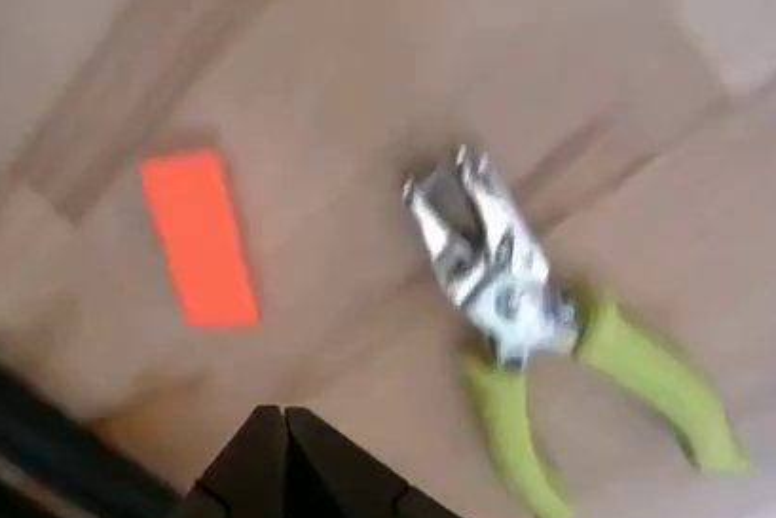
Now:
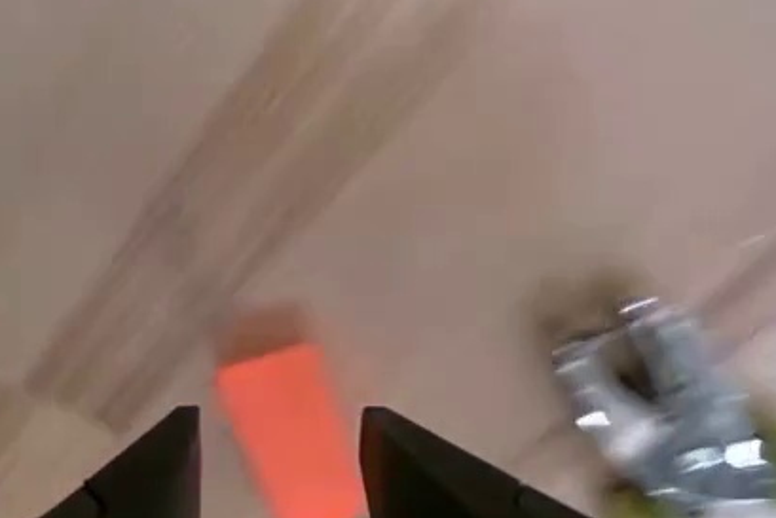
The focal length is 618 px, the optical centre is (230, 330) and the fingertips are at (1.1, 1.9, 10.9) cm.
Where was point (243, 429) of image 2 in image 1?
[163, 229]
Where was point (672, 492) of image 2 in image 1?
[502, 341]
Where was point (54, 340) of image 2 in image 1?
[35, 129]
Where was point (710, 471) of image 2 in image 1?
[529, 323]
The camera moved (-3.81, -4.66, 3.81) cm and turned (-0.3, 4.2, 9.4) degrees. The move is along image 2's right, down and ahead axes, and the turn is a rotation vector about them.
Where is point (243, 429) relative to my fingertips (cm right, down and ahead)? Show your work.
Match in image 1: (163, 229)
Lens distortion: small
Without the rotation = (163, 229) rotated by (0.3, -4.2, -9.4) degrees = (101, 241)
Parallax in y = 241 - 429 = -188 px
Pixels from centre = 241 - 330 = -89 px
Depth = (focal length * move down - pixels from centre * move ahead) / parallax = (618 * (-4.66) - (-89) * 3.81) / (-188) = (-2879.88 - (-339.09)) / (-188) = -2540.79 / (-188) = 13.5 cm
Right of the camera = (x - centre x) * depth / focal length = (243 - 230) * 13.5 / 618 = 0.3 cm
Down from the camera = (y - centre y) * depth / focal length = (429 - 330) * 13.5 / 618 = 2.2 cm
Offset = (right, down, depth) - fingertips = (0.3, 2.2, 13.5) - (1.1, 1.9, 10.9) = (-0.8, 0.3, 2.6) cm
Between the fingers? no
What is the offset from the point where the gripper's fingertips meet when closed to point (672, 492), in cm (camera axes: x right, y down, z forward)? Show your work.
Match in image 1: (502, 341)
Lens distortion: small
Without the rotation = (502, 341) rotated by (0.3, -4.2, -9.4) degrees = (448, 298)
Parallax in x = 448 - 672 = -224 px
Pixels from centre = 448 - 230 = 218 px
Depth = (focal length * move right - pixels from centre * move ahead) / parallax = (618 * (-3.81) - 218 * 3.81) / (-224) = (-2354.58 - 830.58) / (-224) = -3185.16 / (-224) = 14.2 cm
Right of the camera ≈ 10.3 cm
Down from the camera ≈ 3.8 cm
Offset = (right, down, depth) - fingertips = (10.3, 3.8, 14.2) - (1.1, 1.9, 10.9) = (9.2, 1.9, 3.3) cm
Between the fingers? no
